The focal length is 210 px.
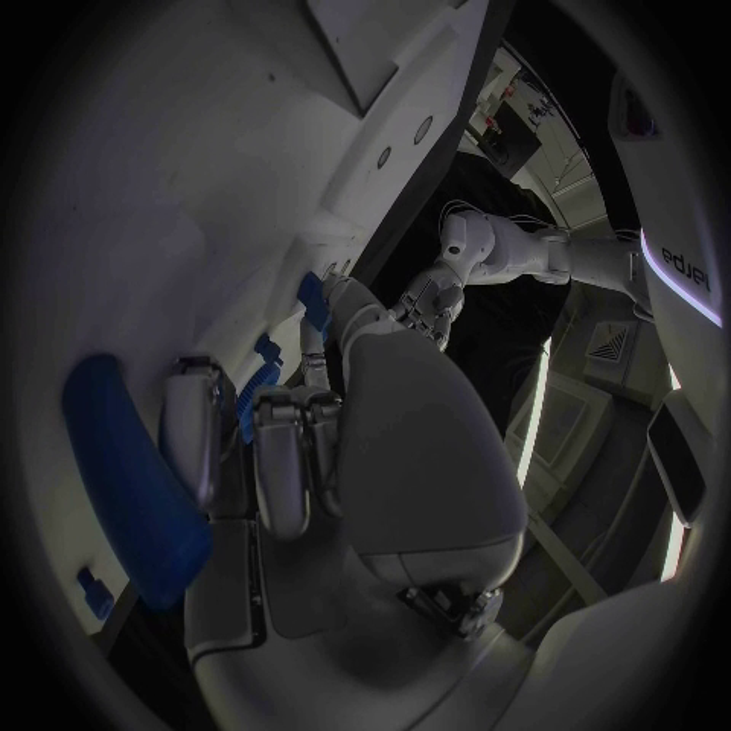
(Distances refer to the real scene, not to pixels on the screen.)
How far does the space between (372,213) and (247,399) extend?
6.68 inches

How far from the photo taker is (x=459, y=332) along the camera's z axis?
105.2cm

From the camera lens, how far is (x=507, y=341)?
1.068 meters

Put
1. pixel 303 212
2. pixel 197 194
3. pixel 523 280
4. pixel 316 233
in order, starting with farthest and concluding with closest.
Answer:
pixel 523 280
pixel 316 233
pixel 303 212
pixel 197 194

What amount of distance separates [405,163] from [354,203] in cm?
7.4

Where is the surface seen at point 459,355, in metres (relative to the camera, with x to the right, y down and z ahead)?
(0.559, -0.042, 1.072)

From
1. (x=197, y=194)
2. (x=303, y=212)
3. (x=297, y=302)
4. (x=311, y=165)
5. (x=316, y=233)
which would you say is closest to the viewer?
(x=197, y=194)

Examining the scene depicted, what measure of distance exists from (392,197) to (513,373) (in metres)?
1.350

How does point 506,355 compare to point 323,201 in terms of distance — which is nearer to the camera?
point 323,201

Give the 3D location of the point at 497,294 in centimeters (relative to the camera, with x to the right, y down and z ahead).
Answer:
(81.0, -33.1, 102.1)

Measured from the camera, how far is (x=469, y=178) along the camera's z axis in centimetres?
90.0

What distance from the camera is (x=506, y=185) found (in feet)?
2.984

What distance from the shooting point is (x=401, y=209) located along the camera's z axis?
1.012 feet

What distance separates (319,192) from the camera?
0.087 metres

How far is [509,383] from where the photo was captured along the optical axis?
1.119m

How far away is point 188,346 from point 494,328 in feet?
4.347

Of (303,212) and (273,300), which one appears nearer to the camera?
(303,212)

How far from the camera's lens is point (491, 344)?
106.9 centimetres

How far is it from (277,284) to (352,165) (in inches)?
2.63

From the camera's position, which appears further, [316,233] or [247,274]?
[316,233]

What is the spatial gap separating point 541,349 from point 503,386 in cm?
38.8

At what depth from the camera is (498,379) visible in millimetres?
1110

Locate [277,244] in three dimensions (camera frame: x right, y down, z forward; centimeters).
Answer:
(-4.0, -4.7, 8.9)
